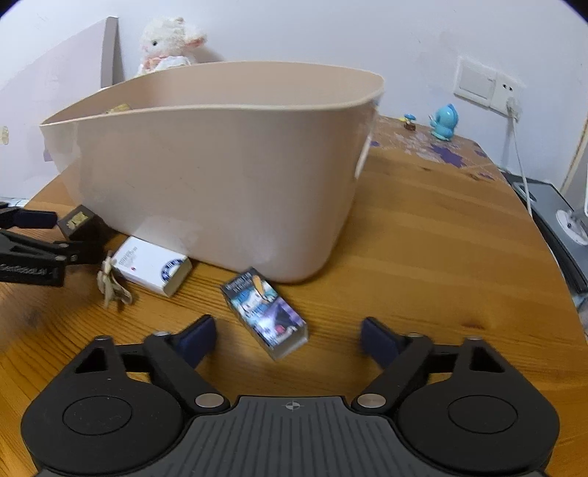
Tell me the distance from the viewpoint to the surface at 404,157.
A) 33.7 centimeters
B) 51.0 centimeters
A) 33.7 centimeters

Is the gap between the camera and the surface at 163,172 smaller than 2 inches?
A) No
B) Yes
A) No

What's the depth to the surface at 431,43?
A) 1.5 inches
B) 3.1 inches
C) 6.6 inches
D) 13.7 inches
D) 13.7 inches

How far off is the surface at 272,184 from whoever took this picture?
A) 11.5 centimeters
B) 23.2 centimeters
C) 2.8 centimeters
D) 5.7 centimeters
A) 11.5 centimeters

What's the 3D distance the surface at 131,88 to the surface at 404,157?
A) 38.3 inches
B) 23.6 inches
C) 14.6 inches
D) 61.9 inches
C) 14.6 inches

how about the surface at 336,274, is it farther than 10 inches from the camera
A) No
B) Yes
A) No

